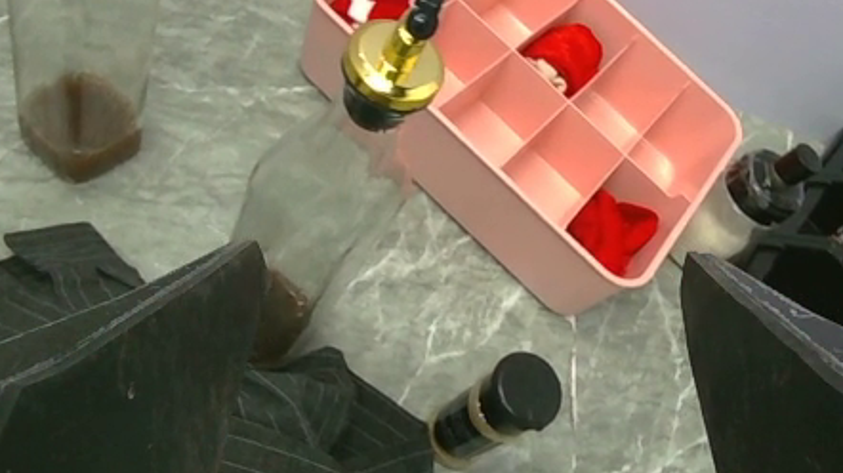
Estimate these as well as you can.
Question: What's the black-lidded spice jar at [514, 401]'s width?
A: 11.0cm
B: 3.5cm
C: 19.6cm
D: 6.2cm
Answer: B

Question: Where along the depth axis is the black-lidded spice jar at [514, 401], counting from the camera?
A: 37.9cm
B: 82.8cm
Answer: A

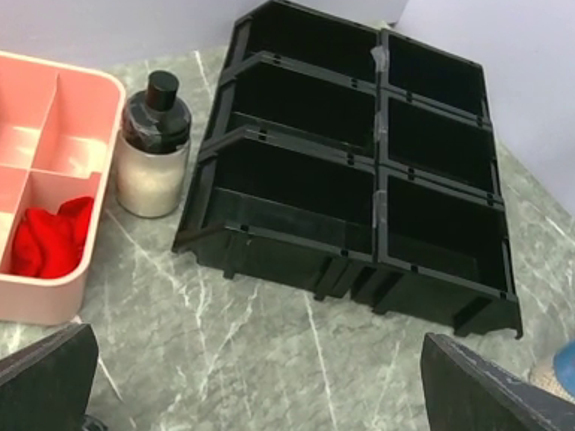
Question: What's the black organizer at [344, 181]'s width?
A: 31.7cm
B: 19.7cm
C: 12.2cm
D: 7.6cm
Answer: A

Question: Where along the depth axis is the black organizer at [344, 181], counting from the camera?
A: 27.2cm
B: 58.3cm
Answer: B

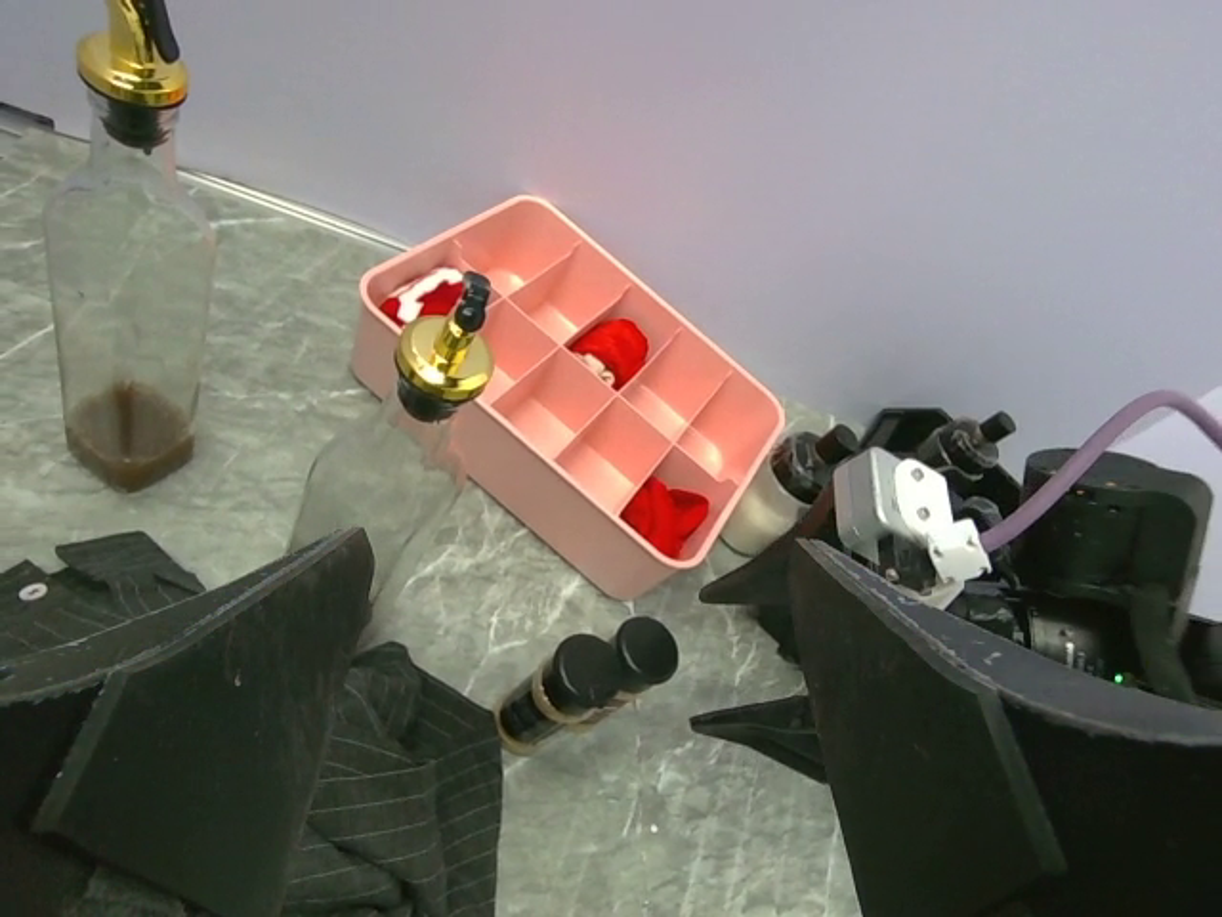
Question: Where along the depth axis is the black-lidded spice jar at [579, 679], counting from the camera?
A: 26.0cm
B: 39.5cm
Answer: B

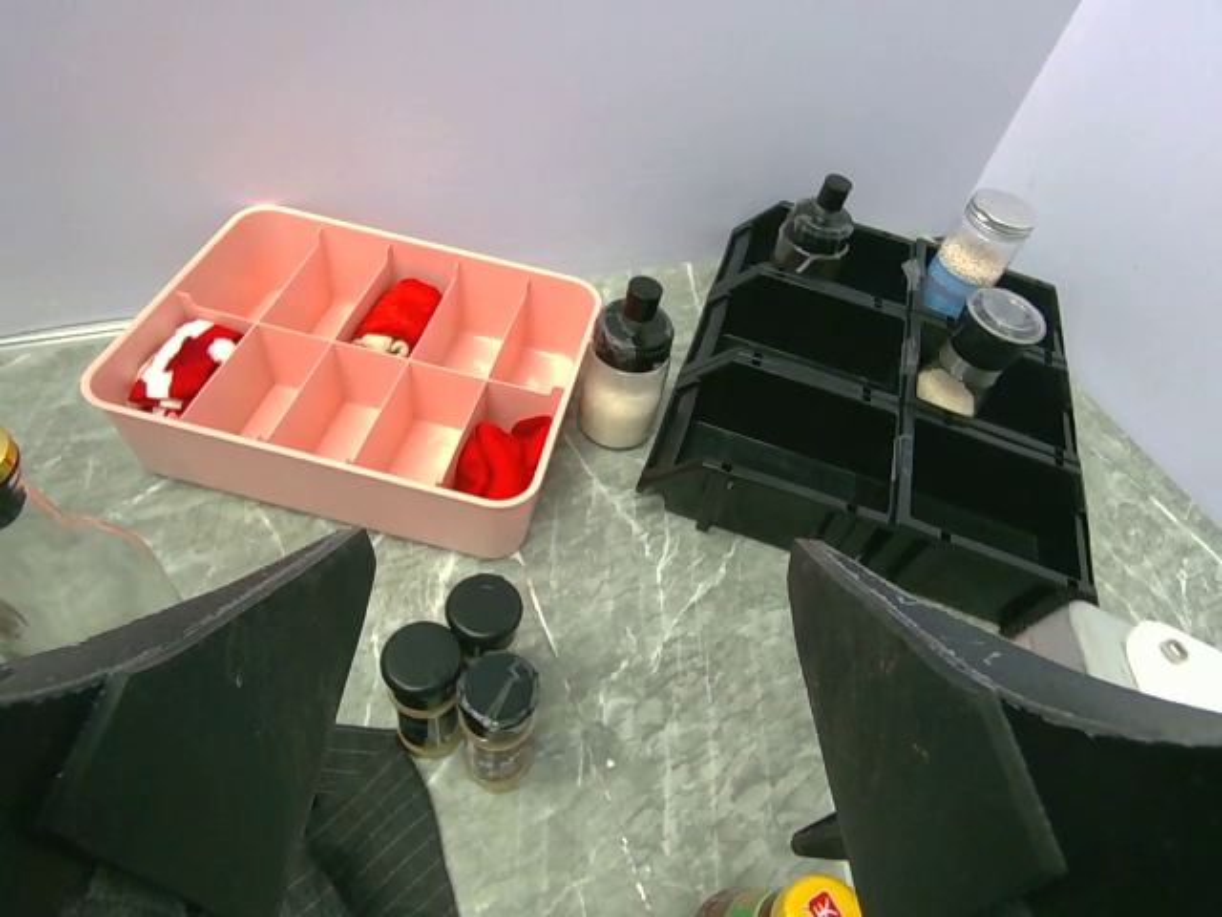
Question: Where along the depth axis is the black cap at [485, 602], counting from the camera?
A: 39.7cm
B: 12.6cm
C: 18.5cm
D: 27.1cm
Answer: A

